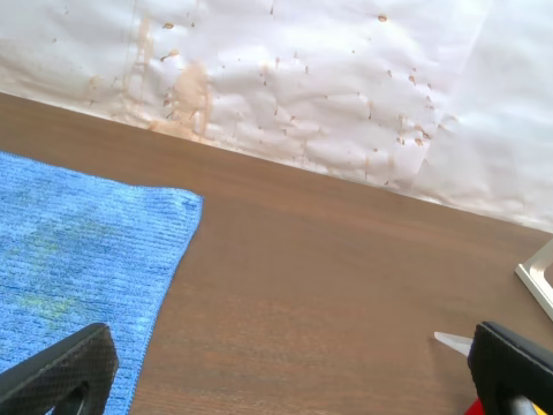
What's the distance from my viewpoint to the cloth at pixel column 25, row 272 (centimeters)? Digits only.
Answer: 30.4
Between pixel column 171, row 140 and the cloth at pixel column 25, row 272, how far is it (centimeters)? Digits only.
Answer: 33.6
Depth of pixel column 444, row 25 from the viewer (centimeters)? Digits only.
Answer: 53.7
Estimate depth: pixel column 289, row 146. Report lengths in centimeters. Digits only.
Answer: 62.4
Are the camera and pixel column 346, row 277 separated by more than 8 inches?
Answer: yes
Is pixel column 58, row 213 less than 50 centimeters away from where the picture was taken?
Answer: yes
